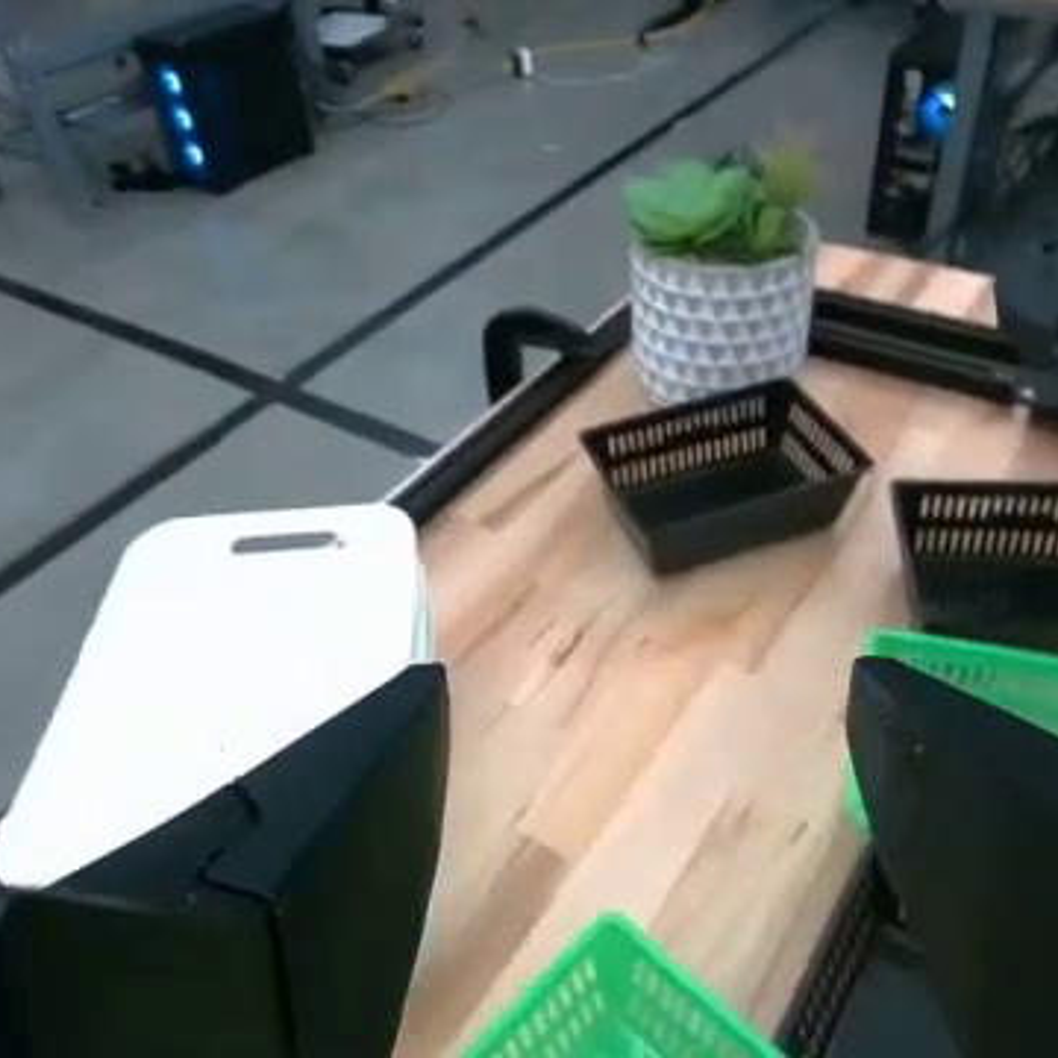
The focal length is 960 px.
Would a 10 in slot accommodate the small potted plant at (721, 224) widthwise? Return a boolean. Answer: true
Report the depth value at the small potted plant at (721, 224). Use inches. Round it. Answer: 25 in
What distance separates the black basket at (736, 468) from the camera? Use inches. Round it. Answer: 26 in
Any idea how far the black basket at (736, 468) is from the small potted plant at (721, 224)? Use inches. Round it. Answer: 6 in
